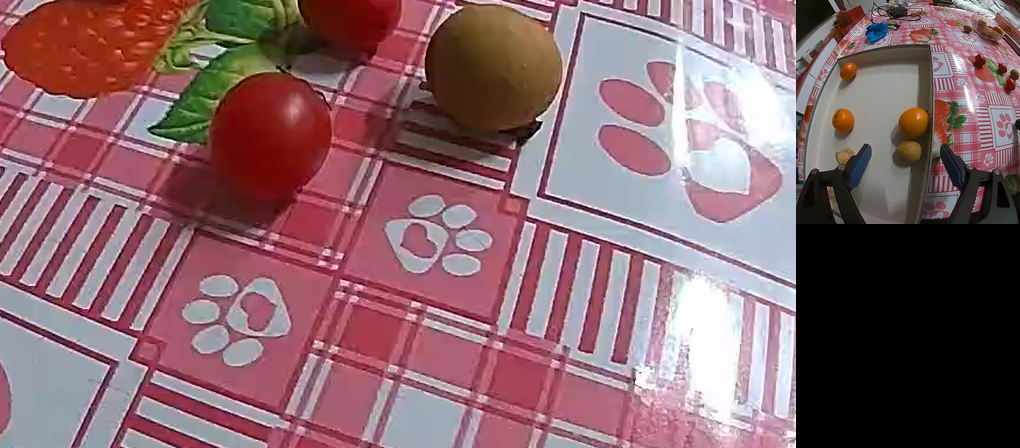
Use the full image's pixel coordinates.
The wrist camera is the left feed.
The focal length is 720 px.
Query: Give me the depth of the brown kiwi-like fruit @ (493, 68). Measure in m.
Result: 0.131 m
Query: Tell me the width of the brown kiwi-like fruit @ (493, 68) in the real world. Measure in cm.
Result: 2.7 cm
